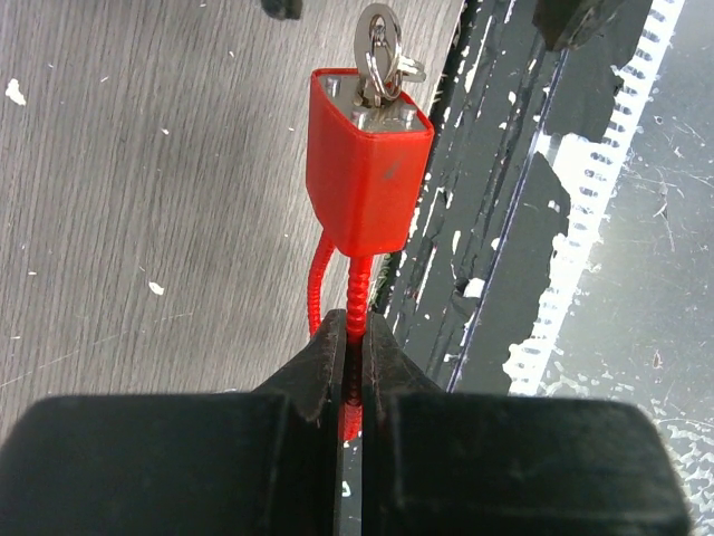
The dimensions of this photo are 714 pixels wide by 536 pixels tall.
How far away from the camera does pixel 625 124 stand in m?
0.271

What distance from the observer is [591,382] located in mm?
314

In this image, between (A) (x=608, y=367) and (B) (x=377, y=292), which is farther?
(A) (x=608, y=367)

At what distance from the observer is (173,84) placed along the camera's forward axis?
0.680 ft

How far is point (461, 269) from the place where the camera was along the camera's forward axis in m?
0.269

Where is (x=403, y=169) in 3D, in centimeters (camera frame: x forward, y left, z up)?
(8.5, -0.9, 2.0)

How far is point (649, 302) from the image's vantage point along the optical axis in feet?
1.015

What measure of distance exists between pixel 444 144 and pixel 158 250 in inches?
6.49

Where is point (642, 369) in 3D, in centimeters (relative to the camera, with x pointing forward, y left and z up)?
(32.3, -21.2, -7.4)

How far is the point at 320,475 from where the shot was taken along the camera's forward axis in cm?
5.8

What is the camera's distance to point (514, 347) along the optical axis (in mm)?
290

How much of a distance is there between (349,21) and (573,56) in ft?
0.438

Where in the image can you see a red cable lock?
(368, 168)

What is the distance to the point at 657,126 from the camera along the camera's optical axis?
0.907 feet

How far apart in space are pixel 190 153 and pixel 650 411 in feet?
1.223

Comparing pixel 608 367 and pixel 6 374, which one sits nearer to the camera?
pixel 6 374

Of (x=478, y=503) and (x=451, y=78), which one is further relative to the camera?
(x=451, y=78)

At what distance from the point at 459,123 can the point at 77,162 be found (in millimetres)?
198
